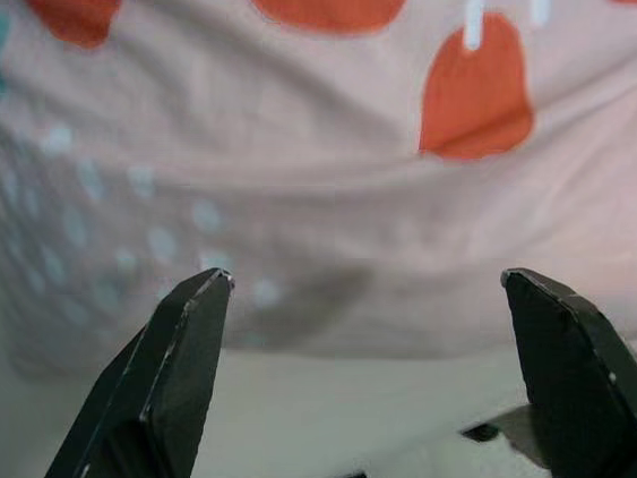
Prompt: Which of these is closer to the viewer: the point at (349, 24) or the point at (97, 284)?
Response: the point at (349, 24)

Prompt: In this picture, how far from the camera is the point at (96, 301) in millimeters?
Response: approx. 222 mm

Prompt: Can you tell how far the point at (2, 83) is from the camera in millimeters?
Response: approx. 188 mm

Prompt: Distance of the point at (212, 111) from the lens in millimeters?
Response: approx. 162 mm

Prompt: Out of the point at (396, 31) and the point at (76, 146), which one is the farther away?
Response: the point at (76, 146)

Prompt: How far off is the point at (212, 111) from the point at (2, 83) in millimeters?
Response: approx. 94 mm

